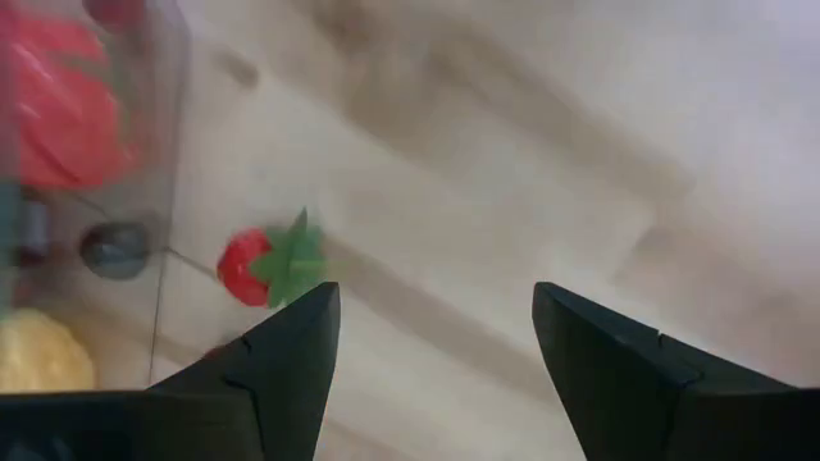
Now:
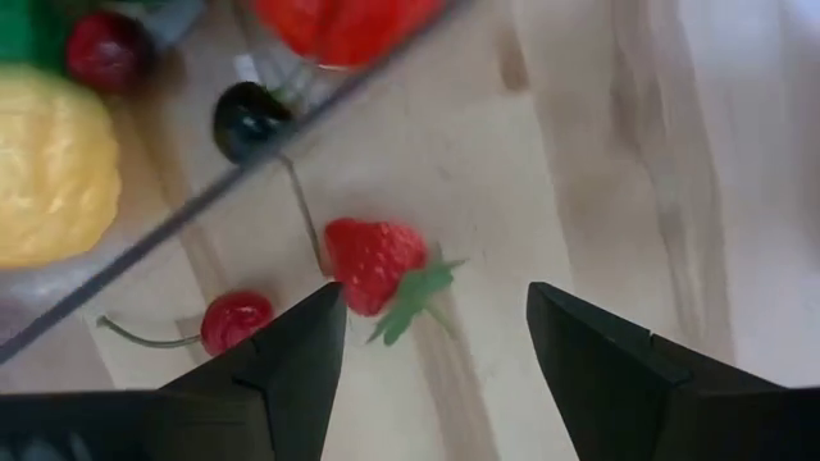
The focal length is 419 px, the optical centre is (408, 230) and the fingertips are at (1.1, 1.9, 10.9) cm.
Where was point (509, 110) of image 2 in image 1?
[261, 99]
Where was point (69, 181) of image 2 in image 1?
[34, 365]
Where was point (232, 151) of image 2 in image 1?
[123, 274]
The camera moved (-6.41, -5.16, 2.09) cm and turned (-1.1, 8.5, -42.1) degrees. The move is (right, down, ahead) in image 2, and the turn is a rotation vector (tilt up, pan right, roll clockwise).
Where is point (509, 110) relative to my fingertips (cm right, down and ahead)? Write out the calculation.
Match in image 1: (261, 99)
Lens distortion: small
Without the rotation = (261, 99) rotated by (1.1, -8.5, 42.1) degrees = (331, -6)
Disparity in x = 331 - 509 = -178 px
Pixels from centre = 331 - 408 = -77 px
Depth = (focal length × move right - pixels from centre × move ahead) / disparity = (419 × (-6.41) - (-77) × 2.09) / (-178) = (-2685.79 - (-160.93)) / (-178) = -2524.86 / (-178) = 14.2 cm
Right of the camera = (x - centre x) × depth / focal length = (509 - 408) × 14.2 / 419 = 3.4 cm
Down from the camera = (y - centre y) × depth / focal length = (110 - 230) × 14.2 / 419 = -4.1 cm
From the fingertips = (right, down, depth) - fingertips = (3.4, -4.1, 14.2) - (1.1, 1.9, 10.9) = (2.3, -6.0, 3.3) cm
Would the fingertips close on that exact spot? no
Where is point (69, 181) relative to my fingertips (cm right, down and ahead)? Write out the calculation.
Match in image 1: (34, 365)
Lens distortion: small
Without the rotation = (34, 365) rotated by (1.1, -8.5, 42.1) degrees = (-82, 21)
Disparity in y = 21 - 181 = -160 px
Pixels from centre = 21 - 230 = -209 px
Depth = (focal length × move down - pixels from centre × move ahead) / disparity = (419 × (-5.16) - (-209) × 2.09) / (-160) = (-2162.04 - (-436.81)) / (-160) = -1725.23 / (-160) = 10.8 cm
Right of the camera ≈ -8.9 cm
Down from the camera ≈ -1.3 cm
From the fingertips = (right, down, depth) - fingertips = (-8.9, -1.3, 10.8) - (1.1, 1.9, 10.9) = (-10.0, -3.2, -0.1) cm
Would the fingertips close on that exact spot? no
